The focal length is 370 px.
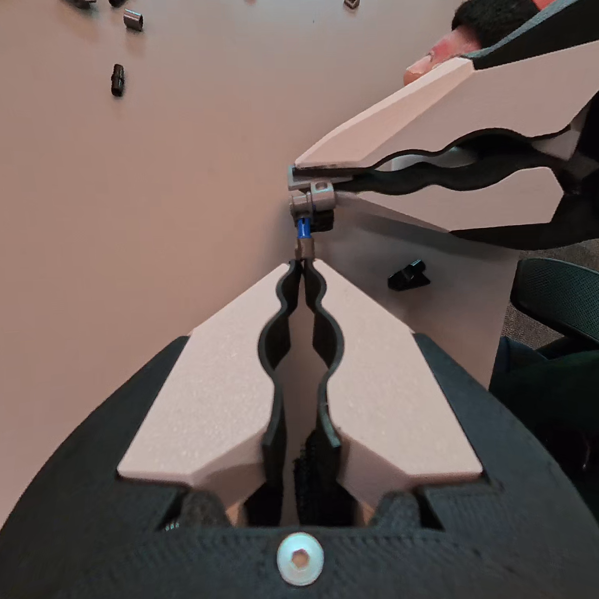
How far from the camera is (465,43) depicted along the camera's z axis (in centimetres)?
14.0

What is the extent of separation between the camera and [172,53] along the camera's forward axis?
0.207 meters

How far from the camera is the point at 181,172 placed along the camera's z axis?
18.6 centimetres

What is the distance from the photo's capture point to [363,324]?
0.097 meters

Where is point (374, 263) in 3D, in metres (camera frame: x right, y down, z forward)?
(0.040, -0.019, 0.198)

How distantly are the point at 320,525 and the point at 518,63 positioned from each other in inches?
7.00

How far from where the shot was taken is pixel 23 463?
0.441 feet

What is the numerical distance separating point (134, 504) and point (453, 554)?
0.048m

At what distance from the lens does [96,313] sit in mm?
156

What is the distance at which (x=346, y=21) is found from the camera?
9.89 inches

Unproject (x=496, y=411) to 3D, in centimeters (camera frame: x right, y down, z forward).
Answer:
(3.9, 2.2, 7.4)

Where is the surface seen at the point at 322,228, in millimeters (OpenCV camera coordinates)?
(9, -28, 149)

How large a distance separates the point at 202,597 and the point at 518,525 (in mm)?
46

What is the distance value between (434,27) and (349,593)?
339mm

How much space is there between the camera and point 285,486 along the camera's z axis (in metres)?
0.154

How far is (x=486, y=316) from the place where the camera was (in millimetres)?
205
